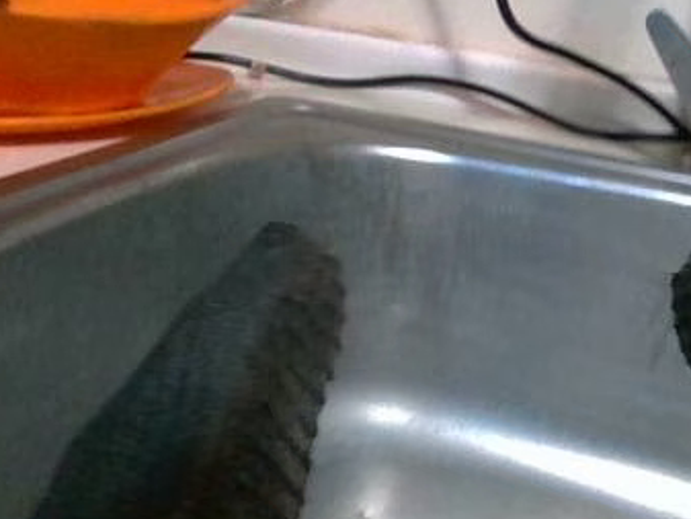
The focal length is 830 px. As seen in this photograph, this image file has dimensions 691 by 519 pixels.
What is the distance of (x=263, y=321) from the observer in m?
0.08

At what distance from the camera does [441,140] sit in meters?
0.44

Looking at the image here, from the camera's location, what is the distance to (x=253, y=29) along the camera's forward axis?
568 mm

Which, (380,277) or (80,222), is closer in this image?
(80,222)

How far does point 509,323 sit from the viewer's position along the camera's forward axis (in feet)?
1.44

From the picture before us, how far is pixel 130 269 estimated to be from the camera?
1.163 ft

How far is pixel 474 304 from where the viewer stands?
0.44 m

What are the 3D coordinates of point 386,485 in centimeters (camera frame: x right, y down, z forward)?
(2.3, 12.0, 44.9)

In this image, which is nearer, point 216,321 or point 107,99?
point 216,321

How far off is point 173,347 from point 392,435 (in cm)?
39.8

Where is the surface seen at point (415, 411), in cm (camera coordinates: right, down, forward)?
(4.0, 8.5, 46.6)

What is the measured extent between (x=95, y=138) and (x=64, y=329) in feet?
0.36

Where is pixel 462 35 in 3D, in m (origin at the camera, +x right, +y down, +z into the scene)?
(0.075, -0.144, 0.519)

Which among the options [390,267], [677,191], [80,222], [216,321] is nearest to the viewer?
[216,321]

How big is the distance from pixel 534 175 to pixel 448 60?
136 millimetres

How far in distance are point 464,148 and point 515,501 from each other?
0.19m

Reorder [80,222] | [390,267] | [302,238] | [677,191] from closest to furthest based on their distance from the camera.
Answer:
[302,238] → [80,222] → [677,191] → [390,267]

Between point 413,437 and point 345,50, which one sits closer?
point 413,437

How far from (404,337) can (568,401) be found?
9.6 centimetres

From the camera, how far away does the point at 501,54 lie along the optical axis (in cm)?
51.1

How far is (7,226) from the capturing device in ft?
0.98

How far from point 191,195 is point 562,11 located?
0.26 meters

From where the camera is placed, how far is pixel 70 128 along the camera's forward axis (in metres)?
0.40
